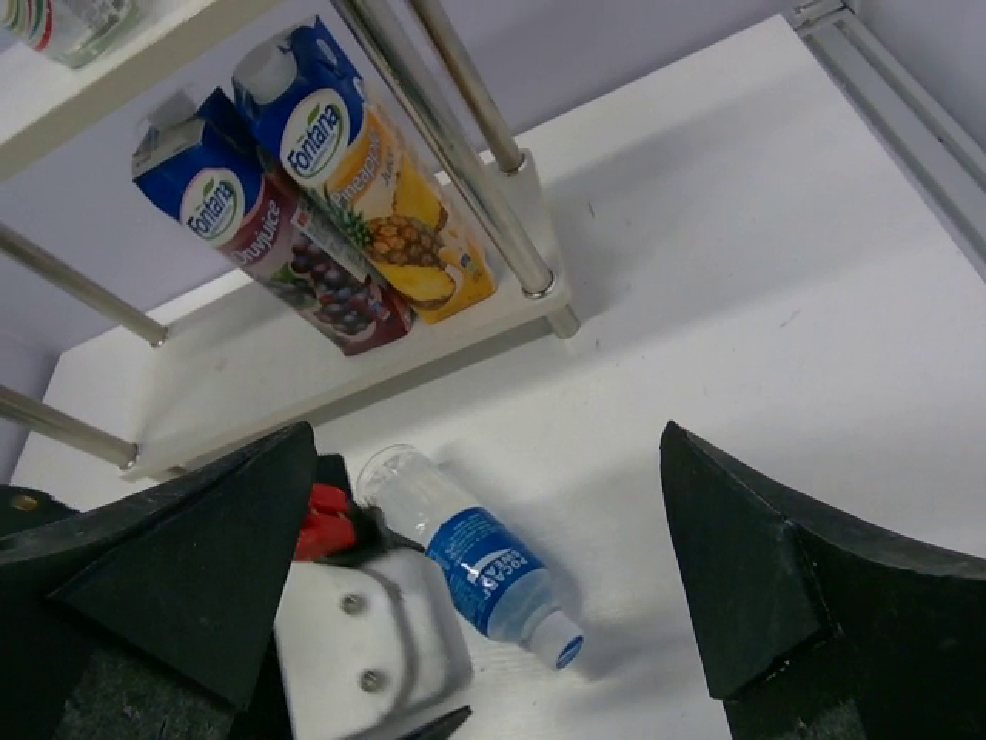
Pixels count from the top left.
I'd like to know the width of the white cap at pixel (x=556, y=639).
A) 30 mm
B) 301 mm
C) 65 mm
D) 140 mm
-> A) 30 mm
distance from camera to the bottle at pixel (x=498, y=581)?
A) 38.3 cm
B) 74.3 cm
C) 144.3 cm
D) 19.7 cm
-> A) 38.3 cm
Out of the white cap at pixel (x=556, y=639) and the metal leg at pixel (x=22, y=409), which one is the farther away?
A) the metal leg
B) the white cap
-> A) the metal leg
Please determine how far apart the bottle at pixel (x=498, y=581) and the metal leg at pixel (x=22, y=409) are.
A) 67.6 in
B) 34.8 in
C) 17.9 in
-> C) 17.9 in
